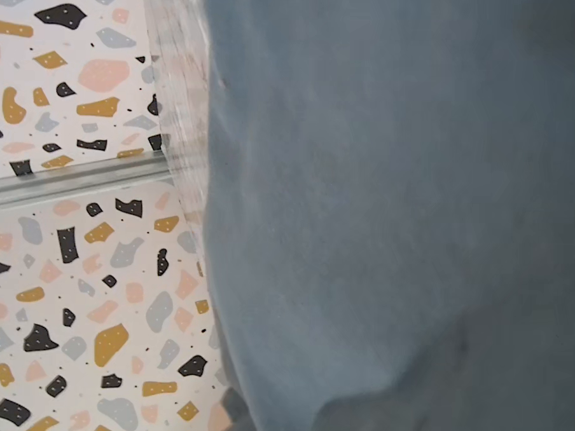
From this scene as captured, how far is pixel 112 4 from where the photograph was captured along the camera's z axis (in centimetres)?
51.3

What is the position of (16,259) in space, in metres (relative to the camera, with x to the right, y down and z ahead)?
(-0.394, 0.068, 0.716)

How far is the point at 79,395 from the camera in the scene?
0.667 metres

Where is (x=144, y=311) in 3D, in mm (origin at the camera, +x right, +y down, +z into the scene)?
(-222, 148, 719)

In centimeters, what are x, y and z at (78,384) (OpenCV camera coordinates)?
(-30.3, 23.9, 67.2)

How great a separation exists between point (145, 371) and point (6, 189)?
32.1cm

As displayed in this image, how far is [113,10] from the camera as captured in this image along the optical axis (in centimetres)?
51.9

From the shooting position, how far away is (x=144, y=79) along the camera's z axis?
619mm

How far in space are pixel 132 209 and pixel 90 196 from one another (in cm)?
6.4

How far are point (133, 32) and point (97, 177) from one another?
0.276m

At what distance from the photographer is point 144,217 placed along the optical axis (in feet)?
2.518

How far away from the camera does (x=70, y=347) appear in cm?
68.8

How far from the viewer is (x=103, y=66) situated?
0.585 m

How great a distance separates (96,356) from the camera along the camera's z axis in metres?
0.688

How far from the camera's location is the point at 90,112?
647mm
